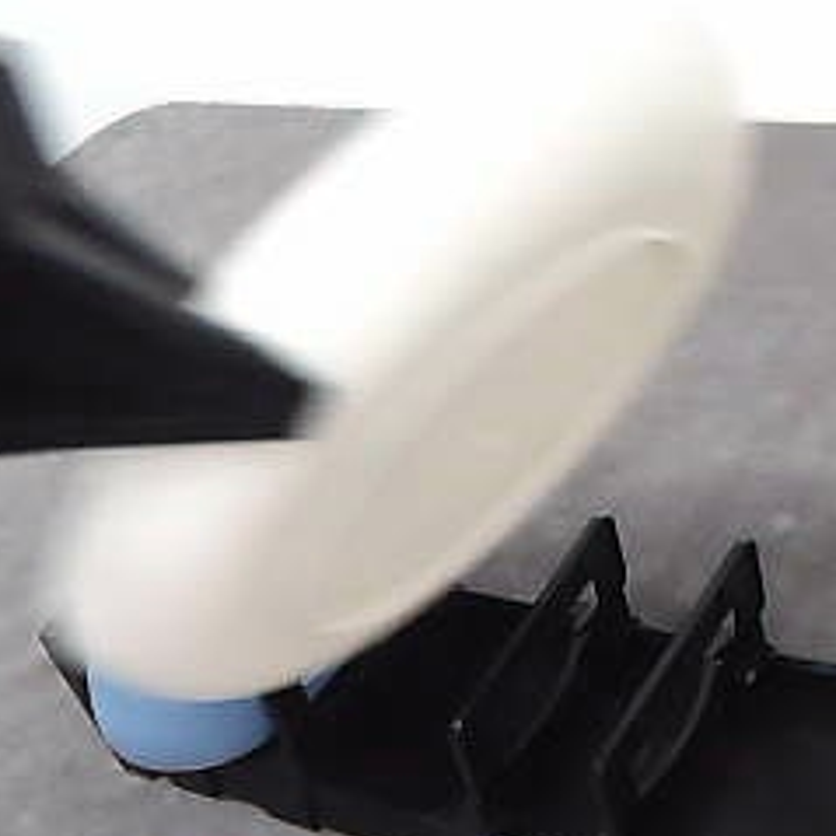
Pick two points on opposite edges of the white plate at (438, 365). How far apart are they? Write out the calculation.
Physical size ≈ 18.8 cm
Edges: (97, 663), (718, 42)
Size in the image = √((718 − 97)² + (663 − 42)²) = 878 px
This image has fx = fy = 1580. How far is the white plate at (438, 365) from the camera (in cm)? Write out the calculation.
Distance from the camera = focal length × physical size ÷ size in the image = 1580 × 18.8 ÷ 878 = 33.8 cm
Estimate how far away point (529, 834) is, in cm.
52.8
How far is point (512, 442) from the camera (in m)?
0.398
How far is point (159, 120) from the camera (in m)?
1.105
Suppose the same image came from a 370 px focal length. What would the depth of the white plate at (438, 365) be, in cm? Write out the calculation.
Distance from the camera = focal length × physical size ÷ size in the image = 370 × 18.8 ÷ 878 = 7.9 cm
